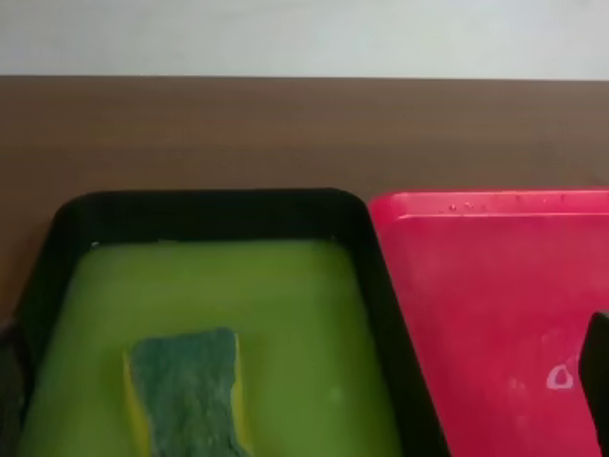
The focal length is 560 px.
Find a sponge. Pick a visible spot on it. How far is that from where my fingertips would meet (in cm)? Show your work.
Where the fingertips would meet: at (306, 346), depth ≈ 9.5 cm
Sponge: at (184, 399), depth ≈ 24.1 cm
Forward = object depth − fingertip depth = 24.1 − 9.5 = 14.6 cm
Right of the fingertips ≈ -5.4 cm
Down from the fingertips ≈ 7.5 cm
Distance = √(forward² + right² + down²) = √(14.6² + (-5.4)² + 7.5²) = 17.3 cm
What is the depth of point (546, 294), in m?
0.35
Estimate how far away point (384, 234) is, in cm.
39.4
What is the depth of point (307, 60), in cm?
63.1
